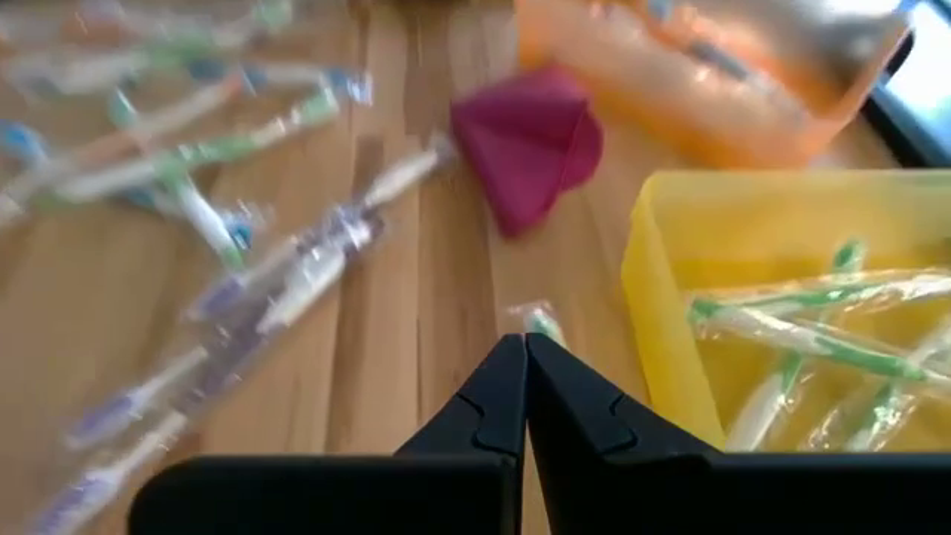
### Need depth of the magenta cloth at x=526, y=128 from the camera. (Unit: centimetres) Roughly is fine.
33 centimetres

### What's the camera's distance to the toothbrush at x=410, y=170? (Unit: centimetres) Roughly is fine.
32 centimetres

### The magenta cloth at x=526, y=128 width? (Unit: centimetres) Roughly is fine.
9 centimetres

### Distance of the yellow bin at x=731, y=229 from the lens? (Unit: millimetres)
280 millimetres

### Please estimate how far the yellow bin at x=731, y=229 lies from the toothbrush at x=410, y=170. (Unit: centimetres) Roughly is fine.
20 centimetres

